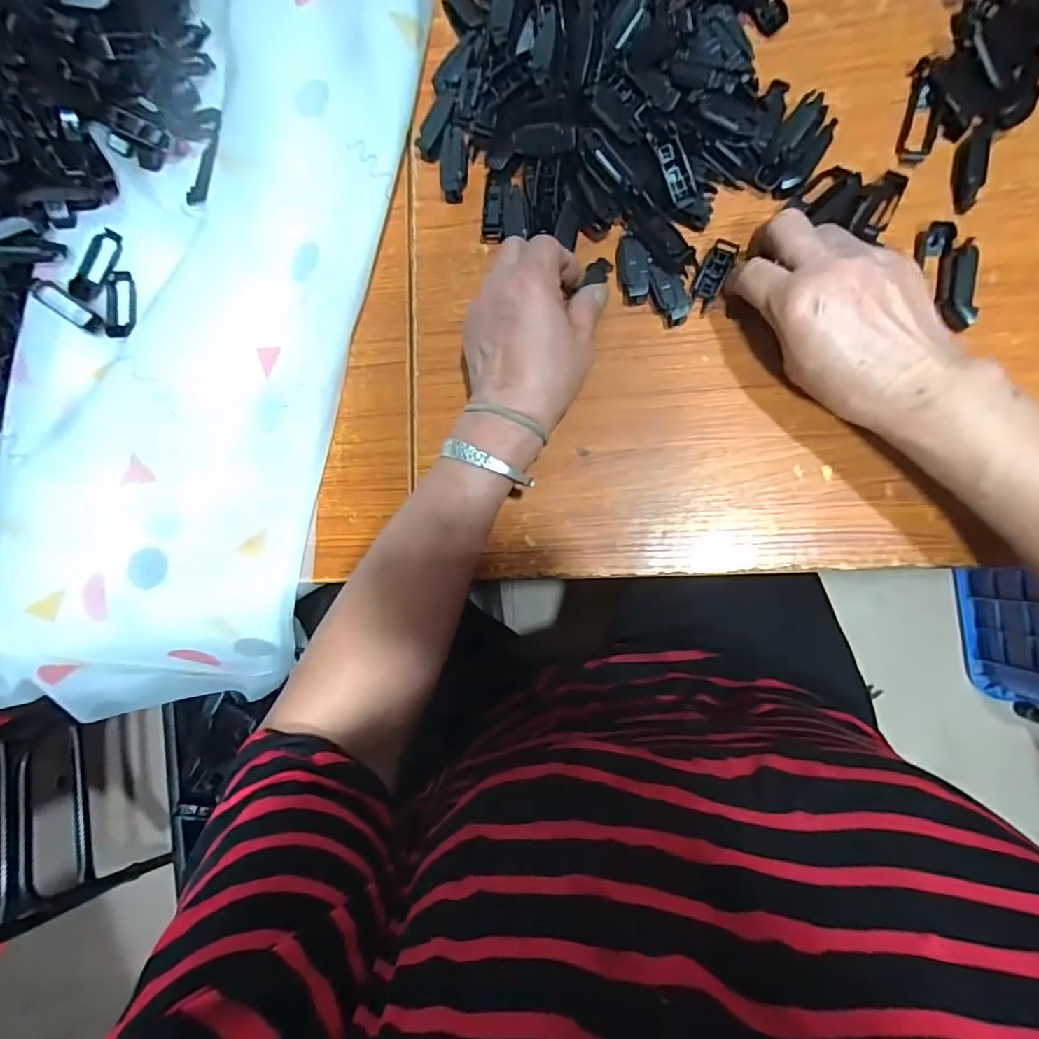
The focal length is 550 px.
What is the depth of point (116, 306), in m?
0.417
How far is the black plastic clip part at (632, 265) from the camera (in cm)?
38.3
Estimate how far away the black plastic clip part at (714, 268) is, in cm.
37.0
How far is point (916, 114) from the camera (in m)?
0.360
